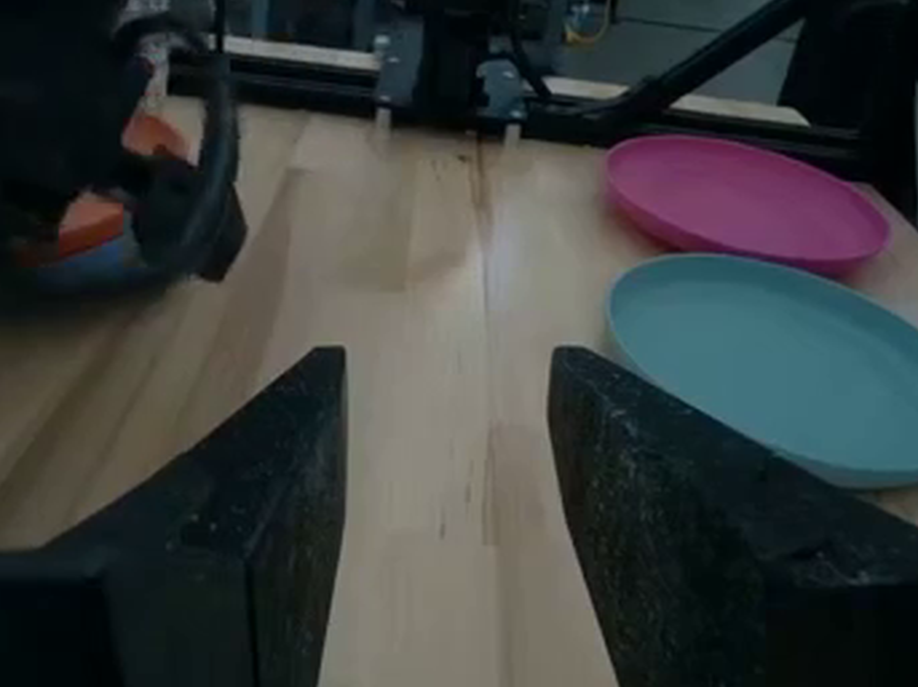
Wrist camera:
**lateral delta fingertips to the teal plate @ (750, 338)
Give it in millimeters. Tell me briefly.**
190 mm to the right, approximately.

**Measured only along the gripper's pointing direction, how far away from the fingertips is the teal plate @ (750, 338) (millimeters)? Tell me briefly.**
334 mm along the approach axis.

